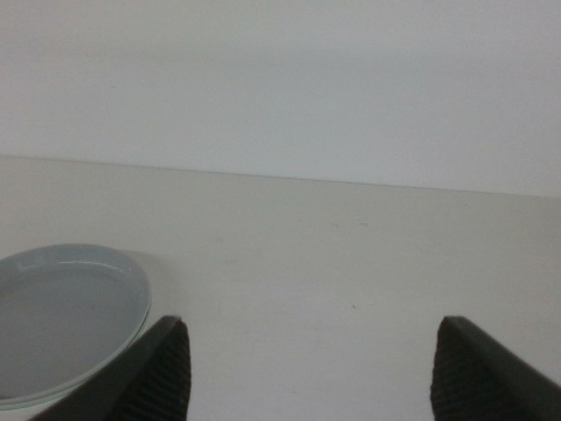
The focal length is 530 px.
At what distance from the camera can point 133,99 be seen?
672 mm

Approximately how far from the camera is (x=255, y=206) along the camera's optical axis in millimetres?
639

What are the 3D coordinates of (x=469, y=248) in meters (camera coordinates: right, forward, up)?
(0.203, 0.567, -0.041)

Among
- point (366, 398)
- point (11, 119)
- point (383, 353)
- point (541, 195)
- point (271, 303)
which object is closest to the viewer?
point (366, 398)

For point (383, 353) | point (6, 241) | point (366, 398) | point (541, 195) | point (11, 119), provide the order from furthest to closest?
point (11, 119)
point (541, 195)
point (6, 241)
point (383, 353)
point (366, 398)

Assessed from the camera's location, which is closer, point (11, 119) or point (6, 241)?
point (6, 241)

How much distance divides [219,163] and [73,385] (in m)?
0.366

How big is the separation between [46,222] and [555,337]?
538mm

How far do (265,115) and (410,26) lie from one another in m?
0.196

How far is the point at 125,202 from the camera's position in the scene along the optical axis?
2.110 ft

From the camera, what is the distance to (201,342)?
468 mm

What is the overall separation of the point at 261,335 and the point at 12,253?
0.288 metres

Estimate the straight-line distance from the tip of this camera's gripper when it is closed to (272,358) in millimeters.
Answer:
348

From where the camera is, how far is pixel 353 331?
0.477 metres

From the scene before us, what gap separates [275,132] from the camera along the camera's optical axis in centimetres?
66.1

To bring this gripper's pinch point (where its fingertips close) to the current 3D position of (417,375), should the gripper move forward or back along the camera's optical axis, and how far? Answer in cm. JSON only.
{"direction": "forward", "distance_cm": 31.8}

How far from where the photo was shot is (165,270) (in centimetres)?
54.3

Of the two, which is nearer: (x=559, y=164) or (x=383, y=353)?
(x=383, y=353)

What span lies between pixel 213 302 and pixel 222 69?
281mm

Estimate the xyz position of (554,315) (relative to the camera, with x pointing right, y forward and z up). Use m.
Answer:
(0.254, 0.489, -0.097)

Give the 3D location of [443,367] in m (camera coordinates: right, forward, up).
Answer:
(0.034, 0.111, -0.033)

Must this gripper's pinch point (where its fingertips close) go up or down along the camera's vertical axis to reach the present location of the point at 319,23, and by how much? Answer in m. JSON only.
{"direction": "up", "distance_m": 0.235}

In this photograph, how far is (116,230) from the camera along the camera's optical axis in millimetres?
597

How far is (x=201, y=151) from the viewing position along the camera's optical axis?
0.695 meters

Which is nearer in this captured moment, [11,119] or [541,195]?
[541,195]

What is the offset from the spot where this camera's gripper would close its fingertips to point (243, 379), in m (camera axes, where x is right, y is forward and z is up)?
(-0.038, 0.317, -0.107)
